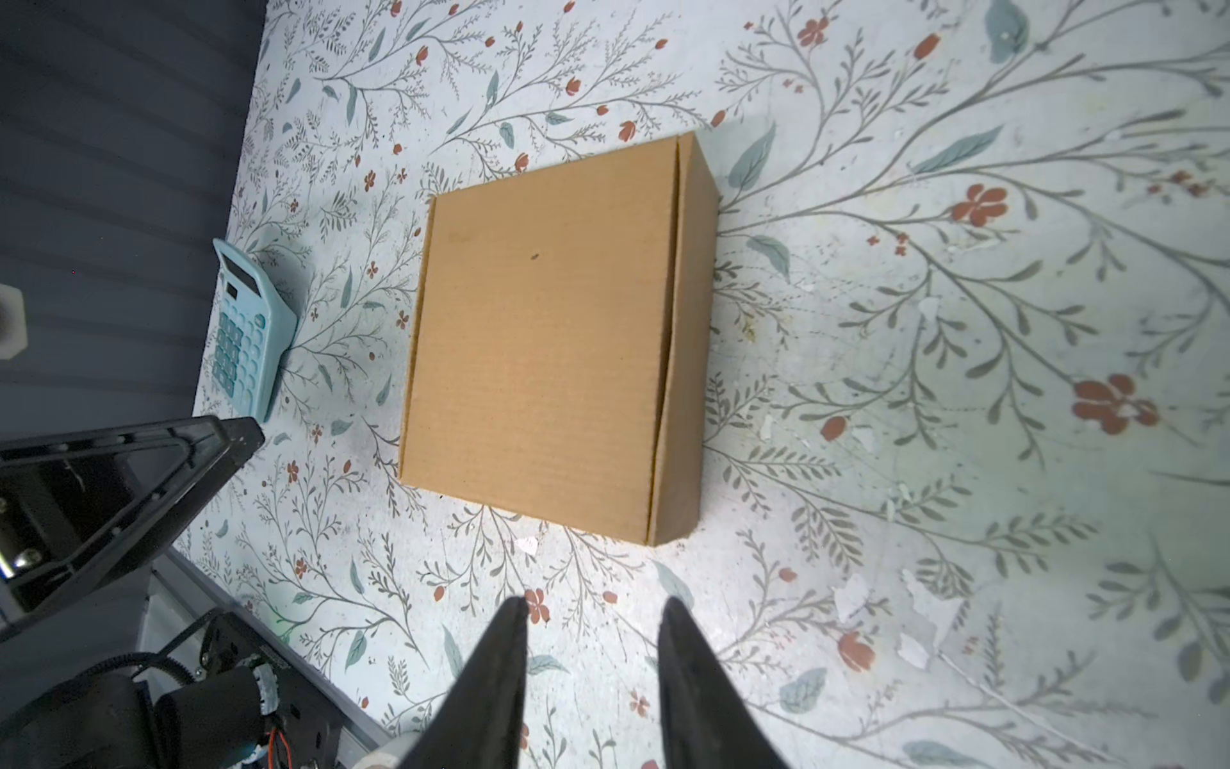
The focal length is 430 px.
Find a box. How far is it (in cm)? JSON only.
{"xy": [553, 423], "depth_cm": 18.5}
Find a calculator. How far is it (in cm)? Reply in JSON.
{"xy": [258, 324], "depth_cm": 40.3}
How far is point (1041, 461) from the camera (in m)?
0.147
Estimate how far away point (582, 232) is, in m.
0.190
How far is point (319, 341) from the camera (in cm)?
39.3
